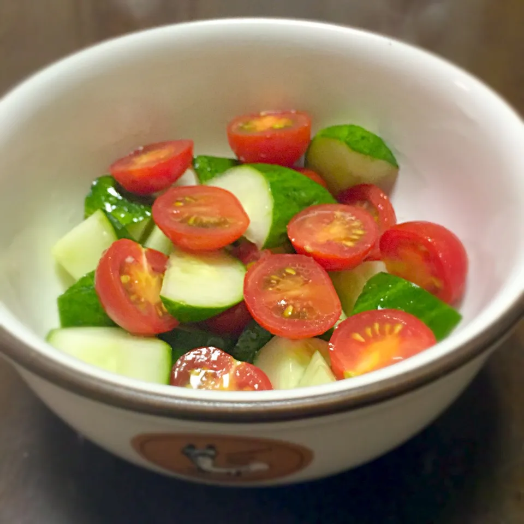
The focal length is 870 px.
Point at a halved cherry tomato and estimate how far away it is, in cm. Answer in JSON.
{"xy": [376, 341], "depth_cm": 20.8}
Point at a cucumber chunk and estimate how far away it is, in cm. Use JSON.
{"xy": [271, 198], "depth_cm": 23.8}
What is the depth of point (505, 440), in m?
0.22
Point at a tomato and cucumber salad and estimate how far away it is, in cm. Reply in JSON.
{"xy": [256, 264], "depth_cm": 22.7}
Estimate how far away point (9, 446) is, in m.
0.23
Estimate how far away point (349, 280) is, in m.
0.24
